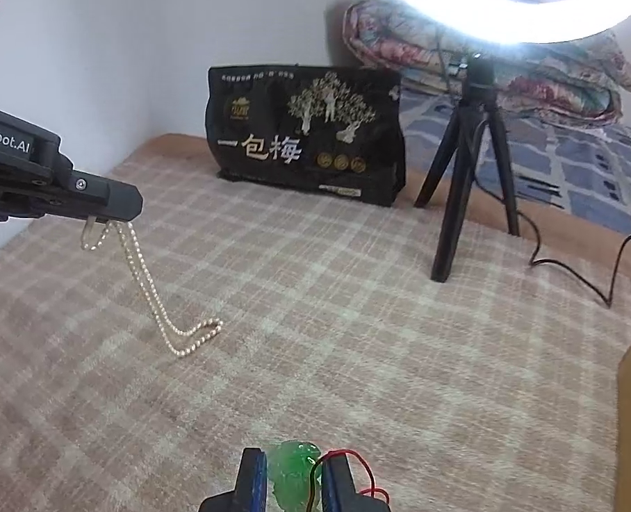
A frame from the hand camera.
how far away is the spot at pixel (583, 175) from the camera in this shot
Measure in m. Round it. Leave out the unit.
0.65
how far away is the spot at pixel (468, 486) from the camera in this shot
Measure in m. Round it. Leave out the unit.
0.20
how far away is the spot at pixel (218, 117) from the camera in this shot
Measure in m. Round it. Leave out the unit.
0.50
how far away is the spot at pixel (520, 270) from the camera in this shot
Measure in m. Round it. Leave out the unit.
0.37
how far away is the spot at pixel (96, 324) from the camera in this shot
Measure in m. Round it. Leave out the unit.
0.31
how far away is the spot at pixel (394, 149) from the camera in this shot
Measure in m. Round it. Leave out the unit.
0.43
